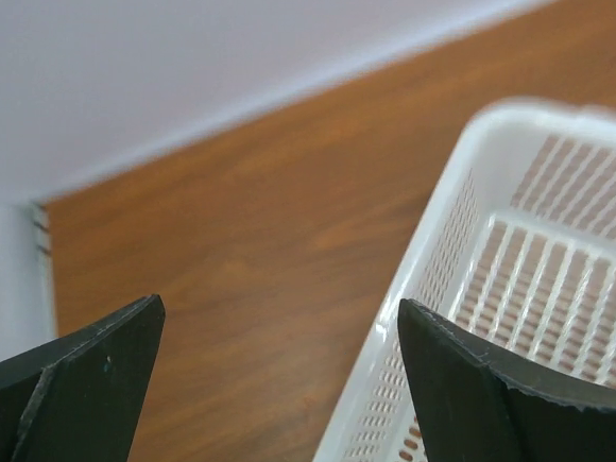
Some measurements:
Going by depth from the camera, is point [421, 261] the nearer one relative to point [109, 260]? (Y/N)

Y.

depth of point [357, 171]
(in centimeters) Number only.

41.4

What's the depth of point [24, 410] in this frame? (in centimeters) Number only.

7.2

What distance separates point [102, 53] from the camera? (in centimeters) Number only.

33.1

